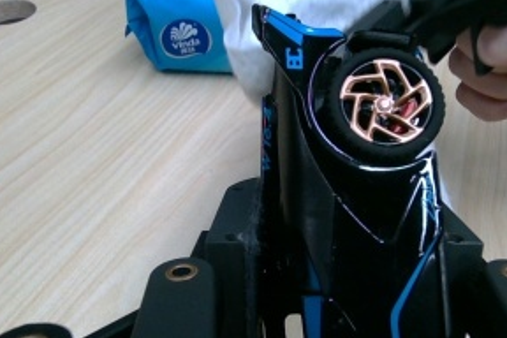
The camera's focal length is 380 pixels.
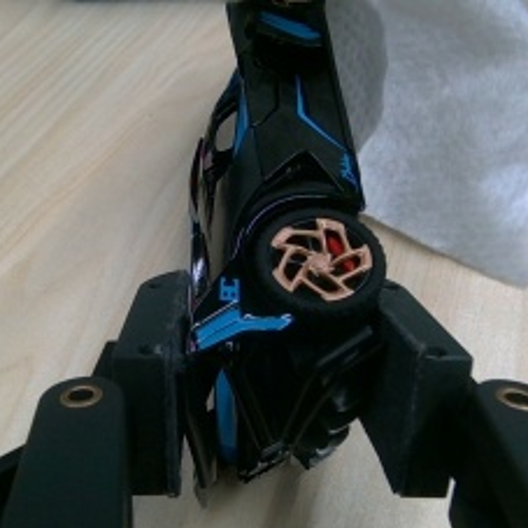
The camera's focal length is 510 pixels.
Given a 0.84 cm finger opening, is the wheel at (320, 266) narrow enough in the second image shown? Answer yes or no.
no

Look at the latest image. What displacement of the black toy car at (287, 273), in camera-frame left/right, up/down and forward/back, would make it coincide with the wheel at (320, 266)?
right by 0.5 cm, then up by 0.1 cm, then back by 0.1 cm

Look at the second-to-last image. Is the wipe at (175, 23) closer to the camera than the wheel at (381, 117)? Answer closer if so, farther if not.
farther

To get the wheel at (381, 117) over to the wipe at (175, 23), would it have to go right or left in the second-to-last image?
left

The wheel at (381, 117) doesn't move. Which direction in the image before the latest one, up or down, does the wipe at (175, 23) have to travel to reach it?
down

